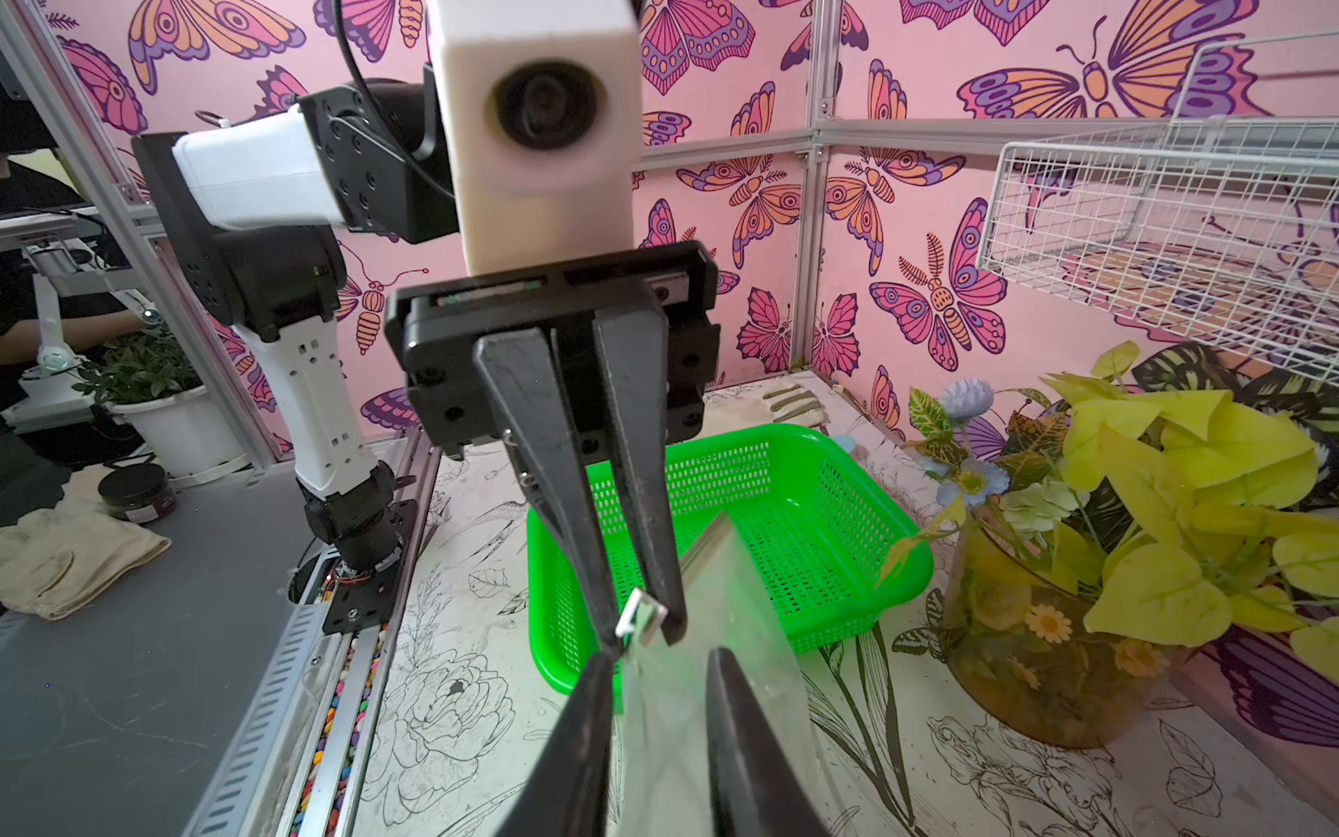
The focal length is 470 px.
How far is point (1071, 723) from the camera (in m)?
0.368
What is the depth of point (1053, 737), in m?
0.380
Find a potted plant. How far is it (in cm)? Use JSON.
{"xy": [1067, 533], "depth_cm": 33.4}
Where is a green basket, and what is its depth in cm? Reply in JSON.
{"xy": [820, 524], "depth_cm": 58.8}
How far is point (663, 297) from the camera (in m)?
0.161
